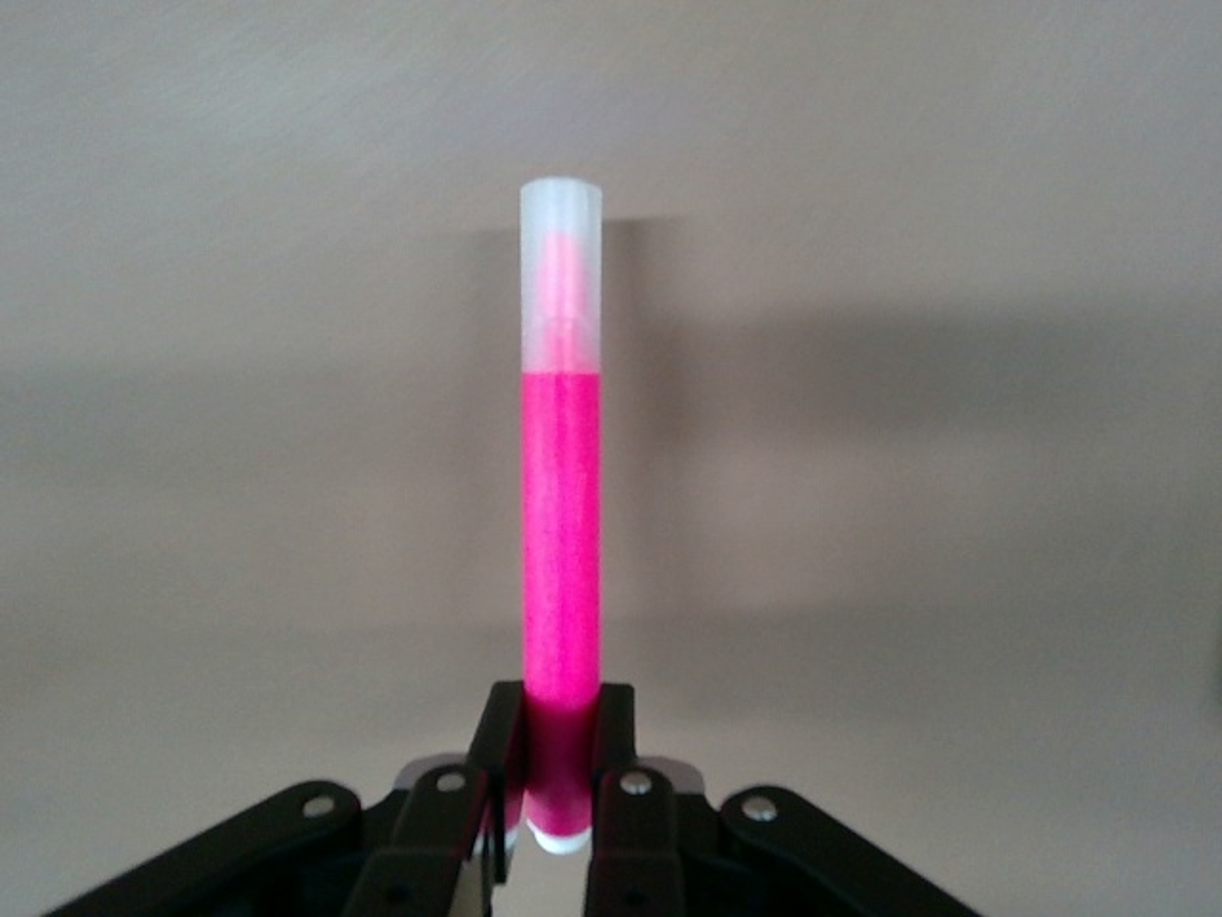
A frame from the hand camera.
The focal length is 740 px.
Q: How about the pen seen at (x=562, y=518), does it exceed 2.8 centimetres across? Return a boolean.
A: false
